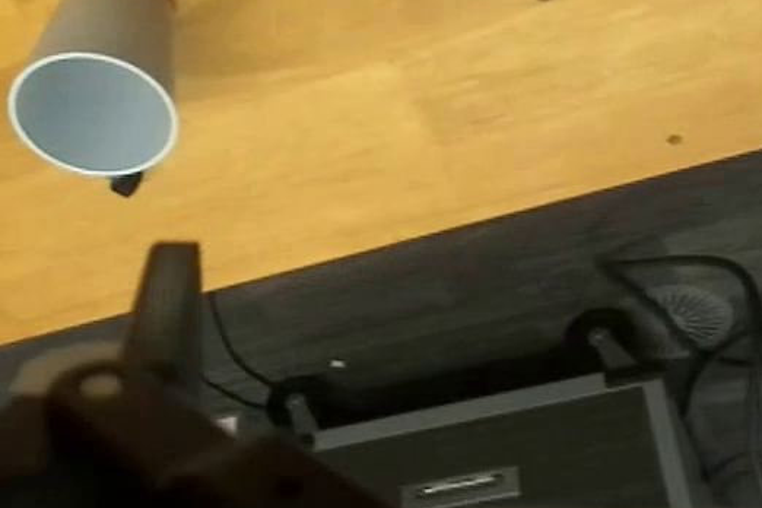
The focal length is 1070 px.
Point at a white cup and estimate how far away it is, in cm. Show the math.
Pixel: (88, 121)
Edges: (16, 75), (173, 68)
Size in pixels = √((173 − 16)² + (75 − 68)²) = 157 px
Actual size ≈ 7.2 cm
Depth = focal length × actual size ÷ size in pixels = 1070 × 7.2 ÷ 157 = 49.1 cm
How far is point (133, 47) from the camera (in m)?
0.487
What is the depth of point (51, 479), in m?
0.111
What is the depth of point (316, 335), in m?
2.064
